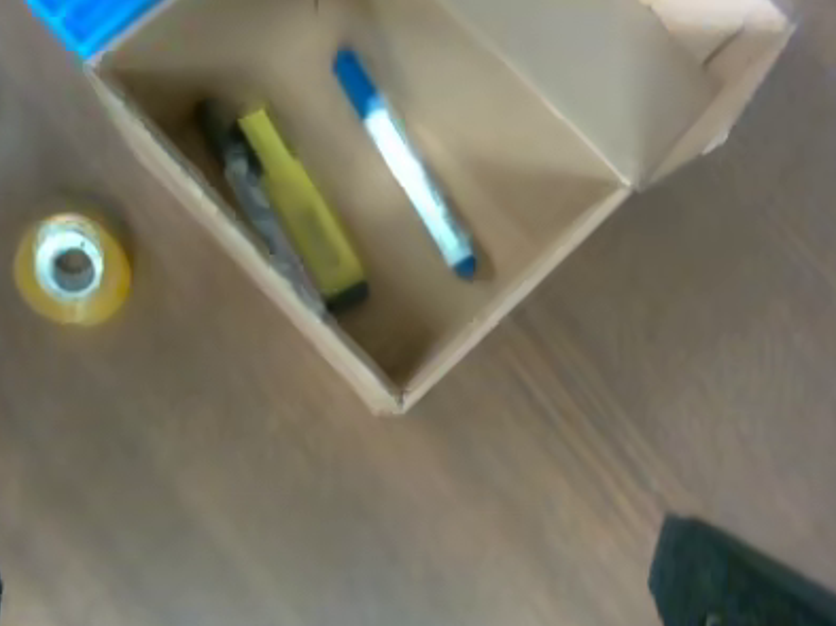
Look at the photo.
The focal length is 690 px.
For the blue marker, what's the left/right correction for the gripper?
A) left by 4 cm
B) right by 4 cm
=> B
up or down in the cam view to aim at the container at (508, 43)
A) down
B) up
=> B
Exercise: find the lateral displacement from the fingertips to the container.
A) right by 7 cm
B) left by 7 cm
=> A
